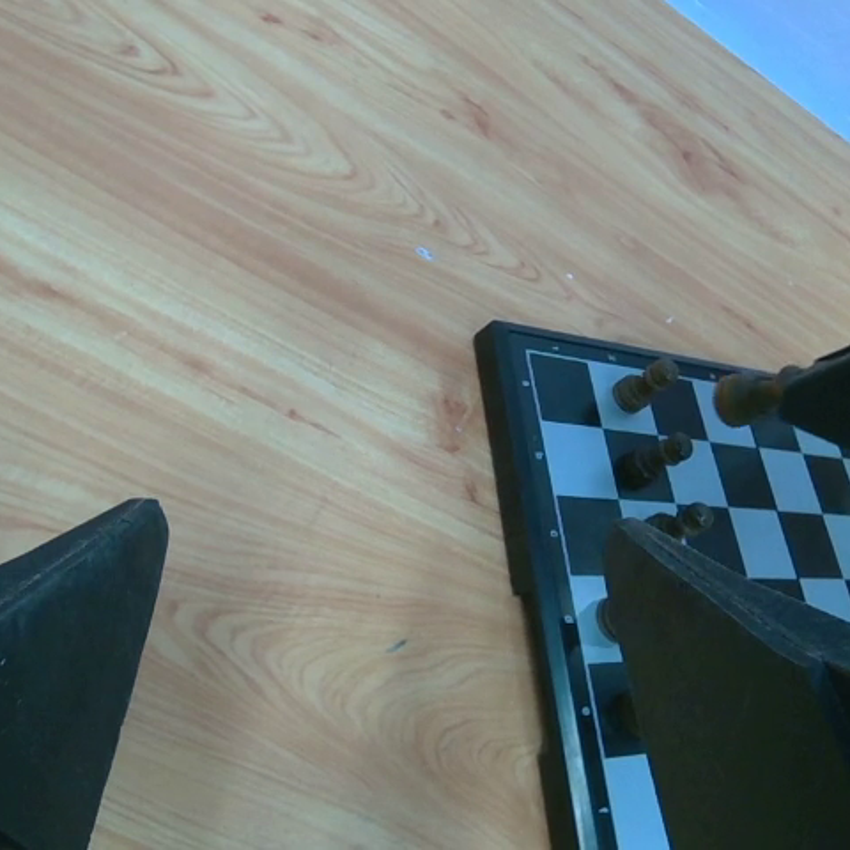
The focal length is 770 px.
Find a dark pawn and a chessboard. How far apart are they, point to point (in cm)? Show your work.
Dark pawn: pixel (634, 390), depth ≈ 32.4 cm
Chessboard: pixel (795, 530), depth ≈ 34.8 cm
Gap in the image plane ≈ 10.4 cm
Depth gap = 34.8 - 32.4 = 2.4 cm
Distance = sqrt(gap in the image plane^2 + depth gap^2) = sqrt(10.4^2 + 2.4^2) = 10.7 cm
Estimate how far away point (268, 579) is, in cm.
24.9
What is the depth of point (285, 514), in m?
0.262
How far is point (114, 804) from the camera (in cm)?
20.5
